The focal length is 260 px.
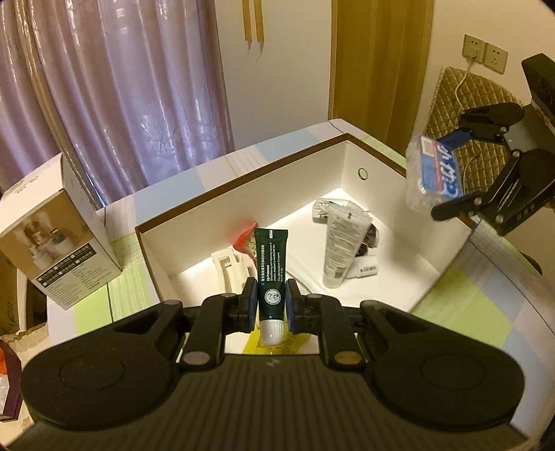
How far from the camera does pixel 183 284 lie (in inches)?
13.72

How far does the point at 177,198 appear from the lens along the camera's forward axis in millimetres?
473

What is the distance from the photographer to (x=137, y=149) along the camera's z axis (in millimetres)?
1242

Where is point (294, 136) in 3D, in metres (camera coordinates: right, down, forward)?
(0.053, -0.208, 0.610)

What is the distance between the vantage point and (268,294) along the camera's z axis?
14.2 centimetres

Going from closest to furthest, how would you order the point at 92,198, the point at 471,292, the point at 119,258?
1. the point at 471,292
2. the point at 119,258
3. the point at 92,198

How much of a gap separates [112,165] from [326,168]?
1.246 metres

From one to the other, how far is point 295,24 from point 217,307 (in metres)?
0.764

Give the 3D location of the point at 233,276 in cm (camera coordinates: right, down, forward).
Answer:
(-5.1, 7.2, 32.8)

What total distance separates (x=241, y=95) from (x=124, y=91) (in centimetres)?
59.1

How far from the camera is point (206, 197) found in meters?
0.305

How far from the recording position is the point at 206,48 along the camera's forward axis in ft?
3.425

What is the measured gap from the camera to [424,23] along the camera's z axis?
1.890ft

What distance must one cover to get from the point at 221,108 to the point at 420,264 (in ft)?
4.279

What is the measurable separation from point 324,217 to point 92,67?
1.212 meters

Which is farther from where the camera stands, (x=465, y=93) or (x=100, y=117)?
(x=100, y=117)

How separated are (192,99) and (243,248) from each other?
1.147 m

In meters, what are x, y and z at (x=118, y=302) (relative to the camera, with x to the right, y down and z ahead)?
(-0.233, 0.123, 0.326)

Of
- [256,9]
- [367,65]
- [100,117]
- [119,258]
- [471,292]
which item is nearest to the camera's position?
[471,292]

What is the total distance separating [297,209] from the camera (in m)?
0.431

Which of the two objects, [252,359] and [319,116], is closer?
[252,359]

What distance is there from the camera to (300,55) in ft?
2.076

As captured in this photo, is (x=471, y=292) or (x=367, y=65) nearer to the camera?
(x=471, y=292)
